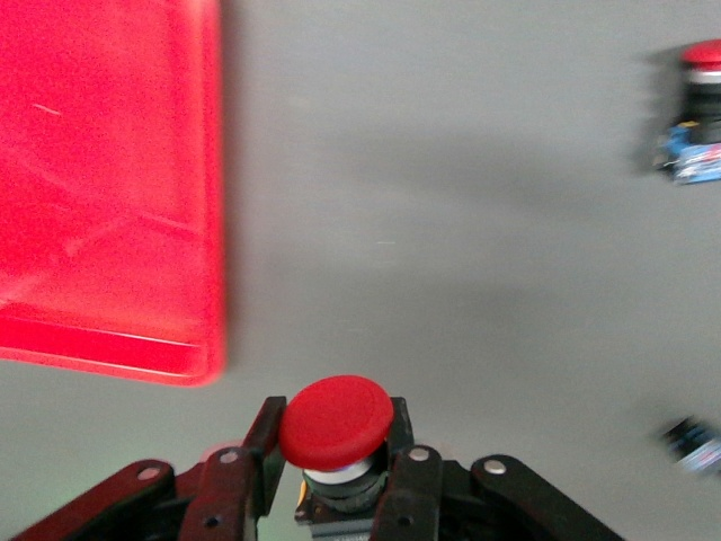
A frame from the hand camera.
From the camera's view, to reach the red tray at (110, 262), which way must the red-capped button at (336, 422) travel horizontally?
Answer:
Left
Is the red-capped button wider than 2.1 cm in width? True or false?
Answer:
True
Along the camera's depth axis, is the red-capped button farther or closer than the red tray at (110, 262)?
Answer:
Closer
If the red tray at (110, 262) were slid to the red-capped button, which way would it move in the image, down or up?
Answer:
Down
